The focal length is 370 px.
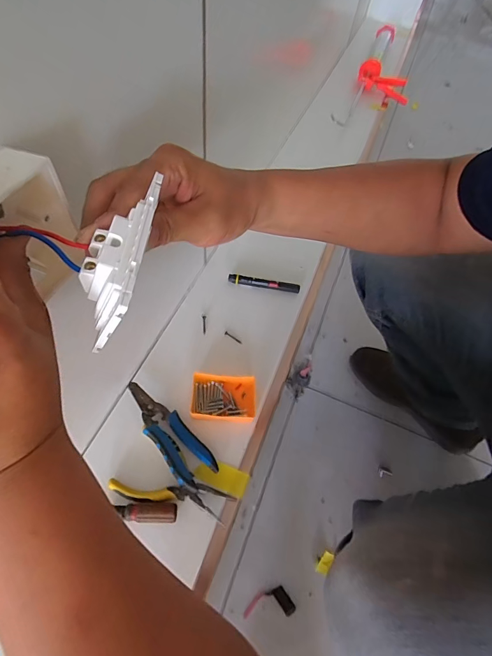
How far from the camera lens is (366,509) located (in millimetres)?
394

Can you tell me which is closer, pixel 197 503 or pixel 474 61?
pixel 197 503

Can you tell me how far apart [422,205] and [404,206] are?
1.7cm

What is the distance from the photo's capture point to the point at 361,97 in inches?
37.70

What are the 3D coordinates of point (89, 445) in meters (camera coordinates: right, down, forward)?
(-0.206, 0.153, 0.499)

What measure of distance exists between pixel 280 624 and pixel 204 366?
38.8cm

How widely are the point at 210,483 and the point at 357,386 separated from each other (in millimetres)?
403

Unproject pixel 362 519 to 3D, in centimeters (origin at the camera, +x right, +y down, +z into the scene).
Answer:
(11.0, 17.9, 37.1)

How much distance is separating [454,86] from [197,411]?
145.3cm

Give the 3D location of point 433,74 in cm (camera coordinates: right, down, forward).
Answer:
(67.5, -91.0, 125.2)

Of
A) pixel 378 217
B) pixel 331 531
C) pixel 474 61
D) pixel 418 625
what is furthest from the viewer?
pixel 474 61

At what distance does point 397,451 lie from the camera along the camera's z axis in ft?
2.40

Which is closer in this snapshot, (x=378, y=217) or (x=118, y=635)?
(x=118, y=635)

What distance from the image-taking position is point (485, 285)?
0.43m

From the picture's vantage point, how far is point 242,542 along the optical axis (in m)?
0.65

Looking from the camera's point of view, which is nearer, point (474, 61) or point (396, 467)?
point (396, 467)

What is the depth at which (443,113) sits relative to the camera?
121.0cm

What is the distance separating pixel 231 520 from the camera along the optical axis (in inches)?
19.71

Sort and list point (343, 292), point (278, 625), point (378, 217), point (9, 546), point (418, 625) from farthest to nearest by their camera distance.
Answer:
point (343, 292), point (278, 625), point (378, 217), point (418, 625), point (9, 546)

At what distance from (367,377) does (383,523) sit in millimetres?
478

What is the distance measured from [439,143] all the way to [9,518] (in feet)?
4.83

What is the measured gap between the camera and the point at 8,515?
17.4cm

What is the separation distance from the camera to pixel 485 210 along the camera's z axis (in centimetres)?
29.3
